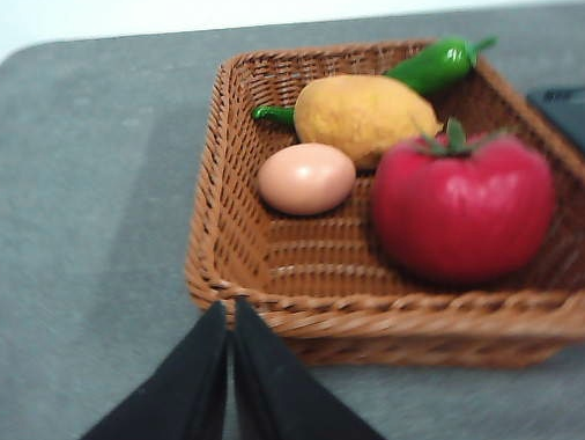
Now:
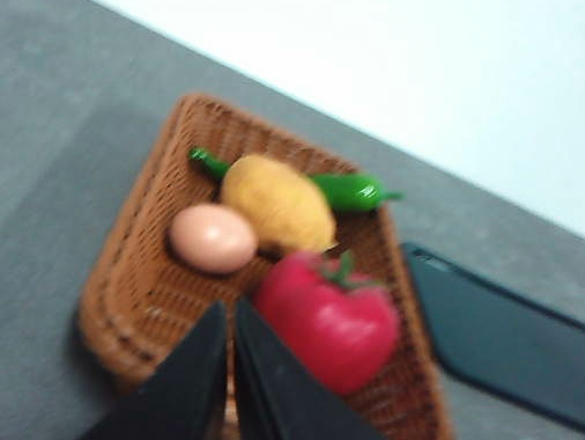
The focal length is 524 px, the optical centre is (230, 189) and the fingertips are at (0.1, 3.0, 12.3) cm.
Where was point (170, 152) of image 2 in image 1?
[226, 118]
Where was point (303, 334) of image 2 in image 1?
[436, 219]
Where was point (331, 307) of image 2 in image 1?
[456, 178]
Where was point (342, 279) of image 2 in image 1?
[458, 146]
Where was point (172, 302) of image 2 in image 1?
[294, 255]
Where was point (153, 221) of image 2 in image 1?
[236, 189]
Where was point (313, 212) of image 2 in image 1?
[399, 102]
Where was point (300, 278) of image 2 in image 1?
[407, 167]
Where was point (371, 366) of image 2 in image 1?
[536, 221]
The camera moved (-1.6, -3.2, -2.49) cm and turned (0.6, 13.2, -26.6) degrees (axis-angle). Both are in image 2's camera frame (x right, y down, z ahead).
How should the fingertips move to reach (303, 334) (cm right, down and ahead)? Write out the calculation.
Match in image 1: (436, 219)
Lens distortion: small
Corrected for the turn = (436, 219) rotated by (-0.6, -13.2, 26.6) degrees = (276, 280)
Parallax in y = 280 − 334 = -54 px
Pixels from centre = 280 − 189 = 91 px
Depth = (focal length × move down − pixels from centre × move ahead) / parallax = (524 × (-3.2) − 91 × (-2.49)) / (-54) = (-1676.8 − (-226.59)) / (-54) = -1450.21 / (-54) = 26.9 cm
Right of the camera = (x − centre x) × depth / focal length = (303 − 230) × 26.9 / 524 = 3.7 cm
Down from the camera = (y − centre y) × depth / focal length = (334 − 189) × 26.9 / 524 = 7.4 cm
Offset = (right, down, depth) − fingertips = (3.7, 7.4, 26.9) − (0.1, 3.0, 12.3) = (3.6, 4.4, 14.6) cm
Would closing now pinch that exact spot? no
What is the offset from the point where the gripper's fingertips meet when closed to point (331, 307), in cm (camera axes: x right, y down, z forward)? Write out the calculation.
Match in image 1: (456, 178)
Lens distortion: small
Corrected for the turn = (456, 178) rotated by (-0.6, -13.2, 26.6) degrees = (309, 253)
Parallax in y = 253 − 307 = -54 px
Pixels from centre = 253 − 189 = 64 px
Depth = (focal length × move down − pixels from centre × move ahead) / parallax = (524 × (-3.2) − 64 × (-2.49)) / (-54) = (-1676.8 − (-159.36)) / (-54) = -1517.44 / (-54) = 28.1 cm
Right of the camera = (x − centre x) × depth / focal length = (331 − 230) × 28.1 / 524 = 5.4 cm
Down from the camera = (y − centre y) × depth / focal length = (307 − 189) × 28.1 / 524 = 6.3 cm
Offset = (right, down, depth) − fingertips = (5.4, 6.3, 28.1) − (0.1, 3.0, 12.3) = (5.3, 3.3, 15.8) cm
Would closing now pinch that exact spot? no
